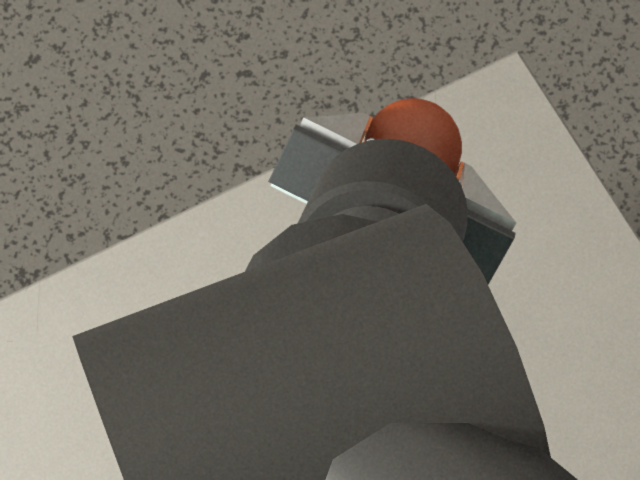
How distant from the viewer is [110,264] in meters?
0.964

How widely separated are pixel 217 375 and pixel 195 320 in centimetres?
2.1

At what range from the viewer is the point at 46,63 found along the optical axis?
67.49 inches

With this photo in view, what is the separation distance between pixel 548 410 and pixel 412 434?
1.661ft

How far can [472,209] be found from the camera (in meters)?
0.636

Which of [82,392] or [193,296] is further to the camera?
[82,392]

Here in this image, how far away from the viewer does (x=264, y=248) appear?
0.540m

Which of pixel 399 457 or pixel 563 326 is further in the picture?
pixel 563 326

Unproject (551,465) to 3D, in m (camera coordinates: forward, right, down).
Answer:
(0.443, 0.060, 0.058)

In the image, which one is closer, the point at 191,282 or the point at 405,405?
the point at 405,405

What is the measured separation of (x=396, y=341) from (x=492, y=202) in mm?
211

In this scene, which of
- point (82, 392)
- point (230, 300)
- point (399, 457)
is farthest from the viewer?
point (82, 392)

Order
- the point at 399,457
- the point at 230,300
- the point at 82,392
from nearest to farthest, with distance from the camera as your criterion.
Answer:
the point at 399,457 → the point at 230,300 → the point at 82,392

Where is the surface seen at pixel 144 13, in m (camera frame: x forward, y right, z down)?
(1.736, -0.177, -0.229)

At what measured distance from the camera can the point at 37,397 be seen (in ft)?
3.066

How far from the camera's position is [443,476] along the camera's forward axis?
0.429 meters

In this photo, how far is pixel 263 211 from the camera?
38.42 inches

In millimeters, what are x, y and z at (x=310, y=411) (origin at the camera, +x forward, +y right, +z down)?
(438, -2, 44)

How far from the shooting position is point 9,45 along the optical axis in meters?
1.722

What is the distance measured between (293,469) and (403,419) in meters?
0.031

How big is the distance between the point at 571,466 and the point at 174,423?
0.519 metres

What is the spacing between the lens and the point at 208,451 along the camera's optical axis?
43.4 centimetres

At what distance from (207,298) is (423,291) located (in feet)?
0.199
